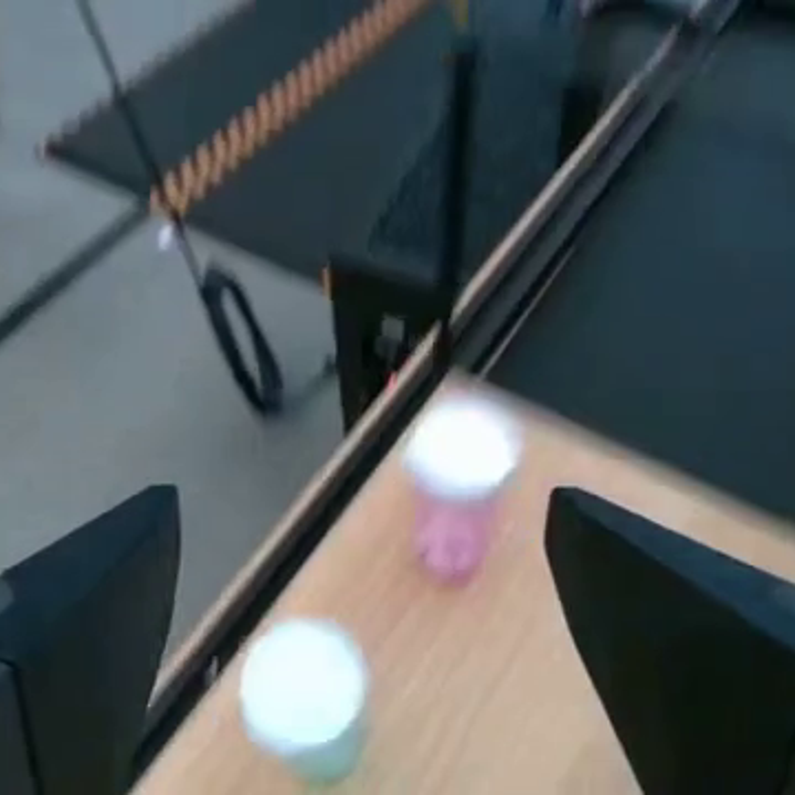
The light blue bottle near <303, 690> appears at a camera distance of 14.5 centimeters.
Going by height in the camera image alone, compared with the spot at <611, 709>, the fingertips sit higher.
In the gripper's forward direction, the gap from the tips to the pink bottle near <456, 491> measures 5.6 centimeters.
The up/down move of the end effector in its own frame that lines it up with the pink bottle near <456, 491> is 2.2 centimeters down.
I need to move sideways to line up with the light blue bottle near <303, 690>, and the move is 0.9 centimeters left.
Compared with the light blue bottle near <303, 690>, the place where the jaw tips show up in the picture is higher.
